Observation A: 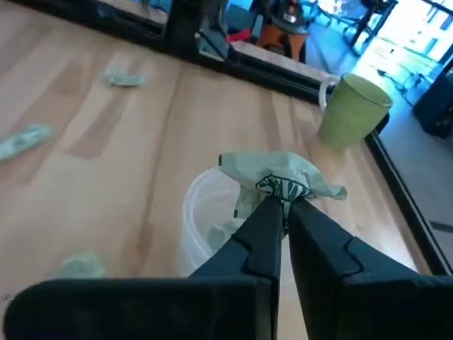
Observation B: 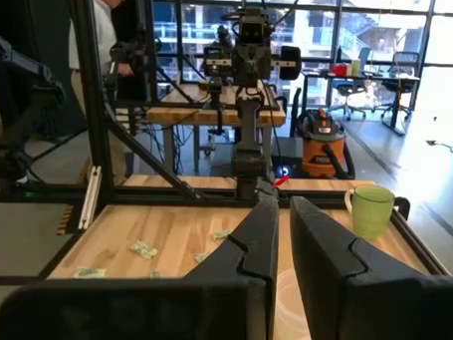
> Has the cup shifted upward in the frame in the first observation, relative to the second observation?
Yes
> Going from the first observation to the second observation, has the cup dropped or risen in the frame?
Dropped
